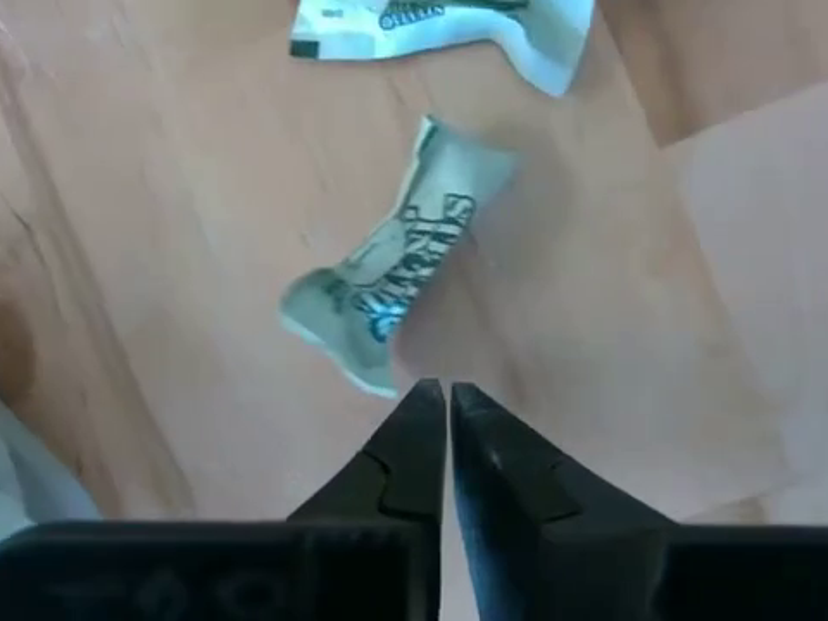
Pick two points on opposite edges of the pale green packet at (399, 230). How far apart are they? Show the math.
Real span ≈ 5.0 cm
Edge pixels: (333, 357), (453, 130)
Apparent span = sqrt((453 - 333)^2 + (357 - 130)^2) = 257 px
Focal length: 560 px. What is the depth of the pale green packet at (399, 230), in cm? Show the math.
Depth = focal length * real span / apparent span = 560 * 5.0 / 257 = 10.9 cm
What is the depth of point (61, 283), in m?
0.133
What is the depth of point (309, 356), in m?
0.122
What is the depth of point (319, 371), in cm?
12.2
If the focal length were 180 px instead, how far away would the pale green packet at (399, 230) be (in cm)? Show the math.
Depth = focal length * real span / apparent span = 180 * 5.0 / 257 = 3.5 cm
